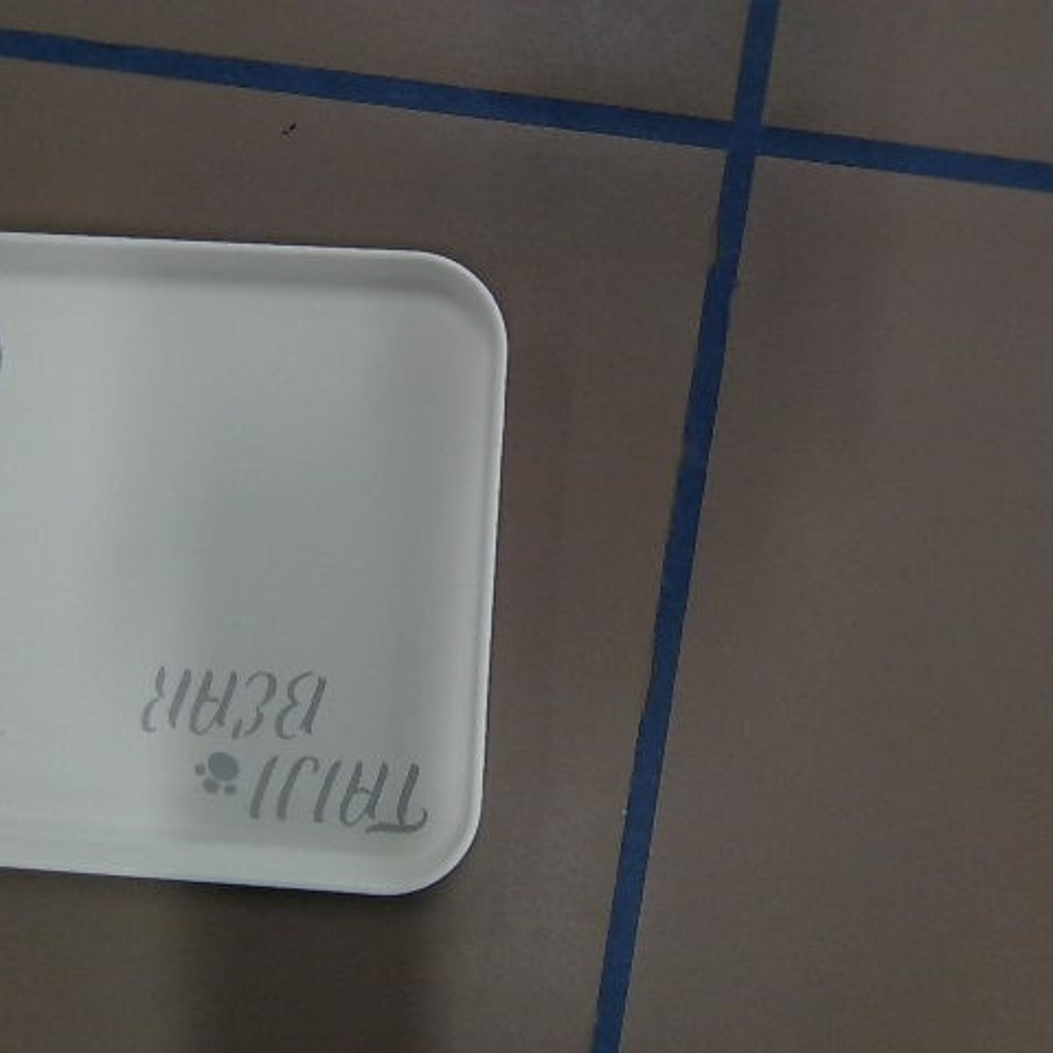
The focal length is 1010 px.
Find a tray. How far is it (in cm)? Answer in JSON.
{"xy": [154, 499], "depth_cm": 36.3}
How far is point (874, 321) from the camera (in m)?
0.35
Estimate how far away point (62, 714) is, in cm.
36.6
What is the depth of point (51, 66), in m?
0.36
